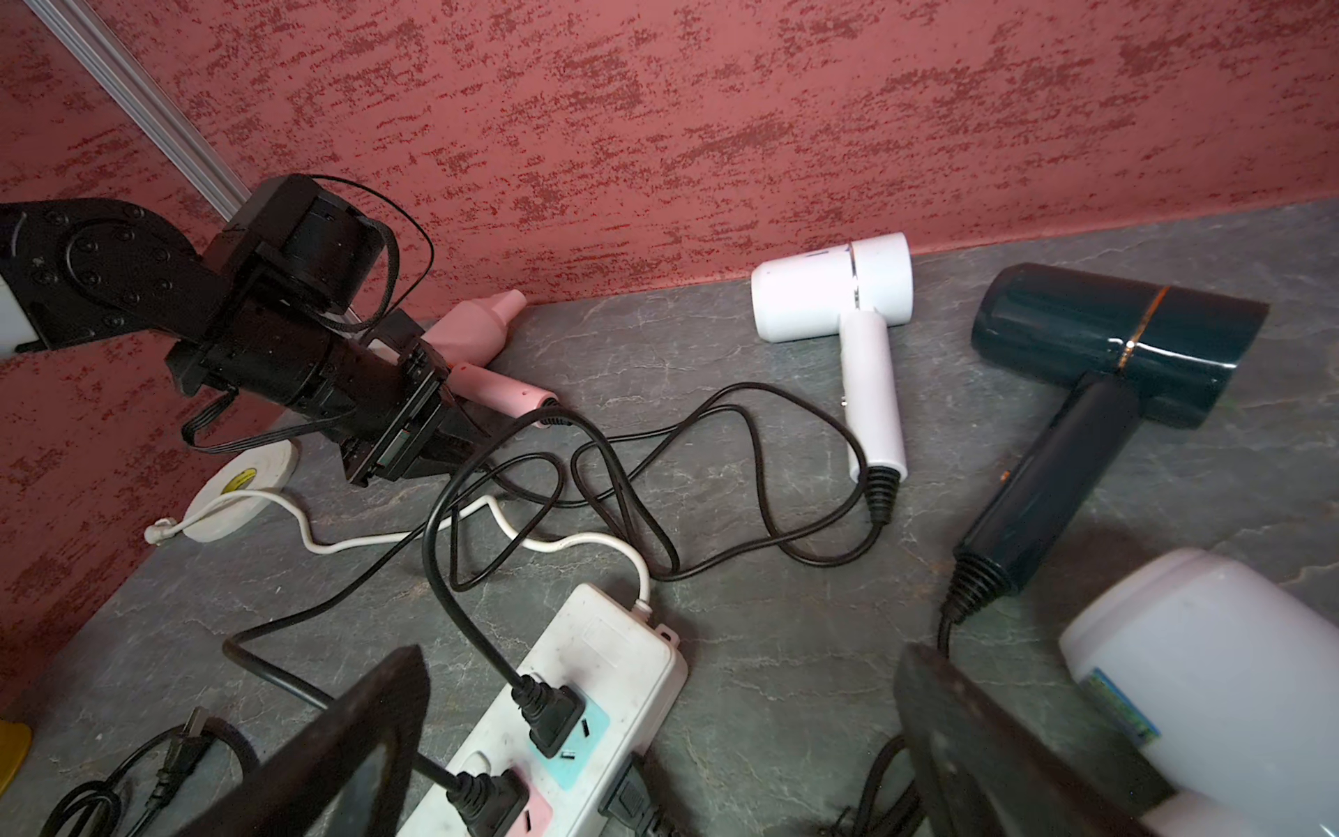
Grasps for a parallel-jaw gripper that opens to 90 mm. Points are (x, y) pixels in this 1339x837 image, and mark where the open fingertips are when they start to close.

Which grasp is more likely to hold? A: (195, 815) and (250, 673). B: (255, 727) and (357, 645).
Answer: B

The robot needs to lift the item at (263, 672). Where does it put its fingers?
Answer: [[272, 721], [324, 647]]

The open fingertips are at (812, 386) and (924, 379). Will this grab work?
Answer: Yes

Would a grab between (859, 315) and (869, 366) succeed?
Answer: No

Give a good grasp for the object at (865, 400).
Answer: [[825, 347], [905, 332]]

